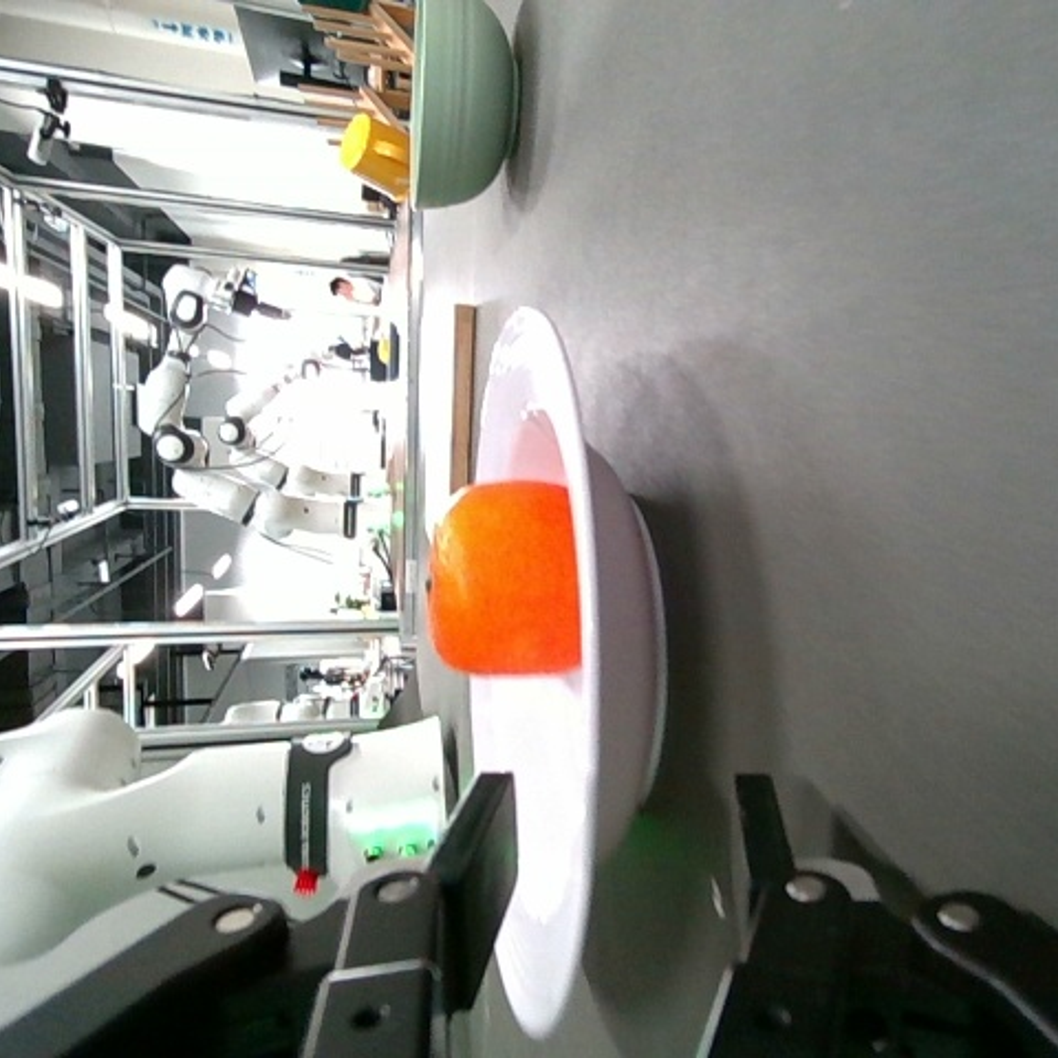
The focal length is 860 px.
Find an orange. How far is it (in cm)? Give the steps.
Location: (503, 605)
Edges: (499, 484), (507, 673)
Size in the image = √((507 - 499)² + (673 - 484)²) = 189 px
Real size ≈ 5.7 cm
Distance from the camera = focal length × real size / size in the image = 860 × 5.7 / 189 = 25.9 cm
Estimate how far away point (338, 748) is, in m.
0.805
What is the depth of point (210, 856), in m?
0.737
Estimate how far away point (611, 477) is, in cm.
23.9
